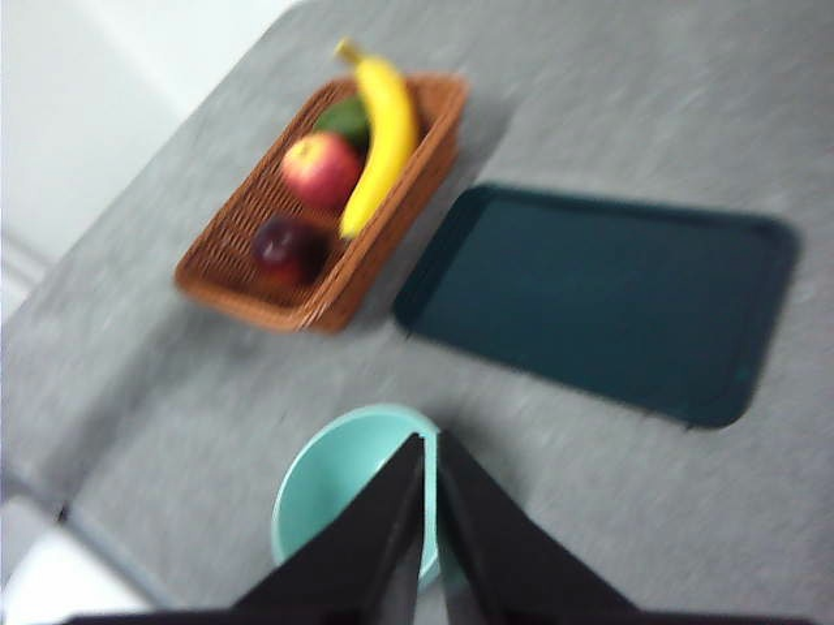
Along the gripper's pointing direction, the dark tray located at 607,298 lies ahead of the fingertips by 290 millimeters.
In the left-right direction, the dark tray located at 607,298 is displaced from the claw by 128 millimeters to the right.
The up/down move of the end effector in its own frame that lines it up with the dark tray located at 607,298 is 72 millimeters down.
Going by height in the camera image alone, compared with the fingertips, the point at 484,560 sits lower.
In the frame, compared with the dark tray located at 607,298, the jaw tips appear lower.
